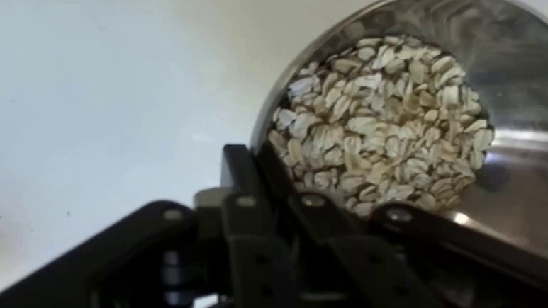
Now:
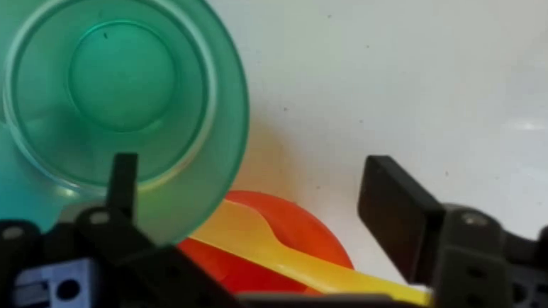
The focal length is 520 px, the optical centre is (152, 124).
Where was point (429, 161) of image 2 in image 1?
[46, 200]
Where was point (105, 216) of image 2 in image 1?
on the gripper
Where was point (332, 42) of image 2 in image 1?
out of view
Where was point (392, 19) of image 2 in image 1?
out of view
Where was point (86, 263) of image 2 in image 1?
on the gripper
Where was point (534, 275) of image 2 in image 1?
on the gripper
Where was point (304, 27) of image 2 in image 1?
out of view
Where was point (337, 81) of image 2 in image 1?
out of view
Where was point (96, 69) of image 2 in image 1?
out of view
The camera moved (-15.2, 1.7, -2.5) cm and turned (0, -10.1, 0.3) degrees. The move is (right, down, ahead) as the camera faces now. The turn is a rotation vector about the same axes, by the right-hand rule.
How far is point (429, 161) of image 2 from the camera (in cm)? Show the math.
Match in image 1: (46, 200)
Lens distortion: small
With the camera's turn undone = (46, 200) rotated by (0, 10.1, -0.3) degrees = (139, 199)
Parallax in x = 139 − 429 = -290 px
Pixels from centre = 139 − 152 = -13 px
Depth = (focal length × move right − pixels from centre × move ahead) / parallax = (520 × (-15.2) − (-13) × (-2.5)) / (-290) = (-7904 − 32.5) / (-290) = -7936.5 / (-290) = 27.4 cm
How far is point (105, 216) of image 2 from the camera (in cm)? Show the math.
Match in image 1: it moves with the camera, so can't triangulate
Depth ≈ 12.0 cm
